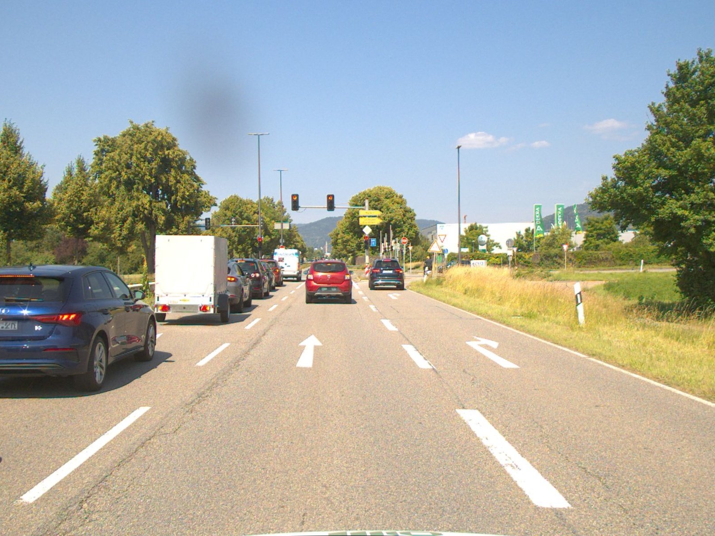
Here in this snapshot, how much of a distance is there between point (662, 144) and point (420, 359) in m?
18.0

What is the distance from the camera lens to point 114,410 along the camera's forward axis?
737 cm

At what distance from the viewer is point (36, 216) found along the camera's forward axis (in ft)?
160

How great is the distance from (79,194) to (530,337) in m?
51.8

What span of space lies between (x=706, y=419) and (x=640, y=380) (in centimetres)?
235

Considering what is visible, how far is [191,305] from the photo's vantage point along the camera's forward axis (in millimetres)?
17082

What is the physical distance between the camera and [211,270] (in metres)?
17.1

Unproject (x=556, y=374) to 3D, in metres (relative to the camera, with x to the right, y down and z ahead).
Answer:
(2.72, 1.39, 9.92)

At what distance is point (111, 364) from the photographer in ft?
32.1

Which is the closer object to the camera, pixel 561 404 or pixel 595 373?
pixel 561 404

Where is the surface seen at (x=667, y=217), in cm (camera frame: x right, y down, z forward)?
(1094, -171, 2557)

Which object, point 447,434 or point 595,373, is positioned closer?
point 447,434

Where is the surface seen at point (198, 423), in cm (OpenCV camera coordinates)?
(-152, 142, 686)

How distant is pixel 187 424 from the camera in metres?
6.84

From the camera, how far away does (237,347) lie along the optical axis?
13002mm

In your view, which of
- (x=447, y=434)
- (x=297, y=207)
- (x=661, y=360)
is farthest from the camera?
(x=297, y=207)

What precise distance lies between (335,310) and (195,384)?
13.9 m

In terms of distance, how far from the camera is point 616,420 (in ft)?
23.3

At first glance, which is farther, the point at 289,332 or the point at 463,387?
the point at 289,332

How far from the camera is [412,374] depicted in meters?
9.87

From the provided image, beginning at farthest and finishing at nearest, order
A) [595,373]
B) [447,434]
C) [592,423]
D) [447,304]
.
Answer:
[447,304]
[595,373]
[592,423]
[447,434]

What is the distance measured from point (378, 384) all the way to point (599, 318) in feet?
39.4

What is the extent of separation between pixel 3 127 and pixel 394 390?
46.9 metres
